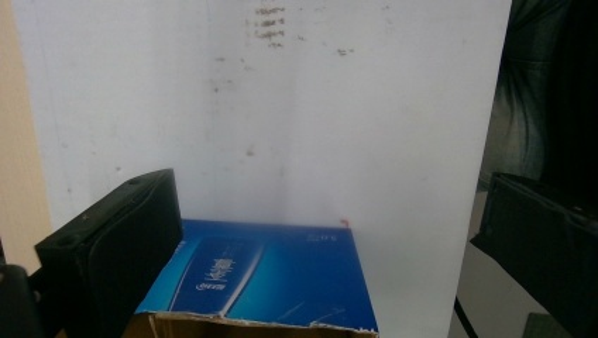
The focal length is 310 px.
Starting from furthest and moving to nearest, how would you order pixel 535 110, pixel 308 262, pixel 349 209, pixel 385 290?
pixel 535 110 > pixel 385 290 > pixel 349 209 > pixel 308 262

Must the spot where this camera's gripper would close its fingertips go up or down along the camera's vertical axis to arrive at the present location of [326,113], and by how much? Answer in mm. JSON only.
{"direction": "up", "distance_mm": 67}

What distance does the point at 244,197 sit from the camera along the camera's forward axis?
354mm

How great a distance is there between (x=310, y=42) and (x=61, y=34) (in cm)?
26.0

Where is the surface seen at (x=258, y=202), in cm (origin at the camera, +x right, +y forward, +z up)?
(-4.7, 35.5, -3.8)

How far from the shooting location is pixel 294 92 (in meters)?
0.32

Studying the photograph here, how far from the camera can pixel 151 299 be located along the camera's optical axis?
219 mm

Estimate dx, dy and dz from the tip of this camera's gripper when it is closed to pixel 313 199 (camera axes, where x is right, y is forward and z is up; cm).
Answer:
(0.7, 23.8, -2.7)

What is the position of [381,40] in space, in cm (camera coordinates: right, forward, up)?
(8.3, 30.9, 13.1)

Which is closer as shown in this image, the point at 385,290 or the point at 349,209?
the point at 349,209

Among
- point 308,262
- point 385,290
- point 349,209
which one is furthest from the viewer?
point 385,290

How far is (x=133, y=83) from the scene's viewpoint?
32.7 centimetres

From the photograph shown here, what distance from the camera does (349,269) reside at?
0.27 m

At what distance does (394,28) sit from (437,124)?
0.11 meters

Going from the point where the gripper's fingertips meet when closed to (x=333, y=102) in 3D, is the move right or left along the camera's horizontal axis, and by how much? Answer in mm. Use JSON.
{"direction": "right", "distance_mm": 27}

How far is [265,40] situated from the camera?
312mm

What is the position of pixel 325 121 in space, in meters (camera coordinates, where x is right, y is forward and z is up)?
(0.028, 0.330, 0.051)

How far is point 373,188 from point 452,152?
3.68 inches

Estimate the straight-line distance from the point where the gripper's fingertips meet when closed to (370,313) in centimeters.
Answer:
14.8

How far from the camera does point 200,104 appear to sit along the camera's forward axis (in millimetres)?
330

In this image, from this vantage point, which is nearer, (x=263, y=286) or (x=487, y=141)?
(x=263, y=286)

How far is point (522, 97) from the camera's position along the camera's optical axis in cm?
44.0

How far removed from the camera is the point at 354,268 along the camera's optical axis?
0.28m

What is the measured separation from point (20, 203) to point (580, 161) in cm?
71.9

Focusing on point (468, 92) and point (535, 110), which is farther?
point (535, 110)

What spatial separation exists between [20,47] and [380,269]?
46.8cm

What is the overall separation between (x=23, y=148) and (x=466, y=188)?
50.8cm
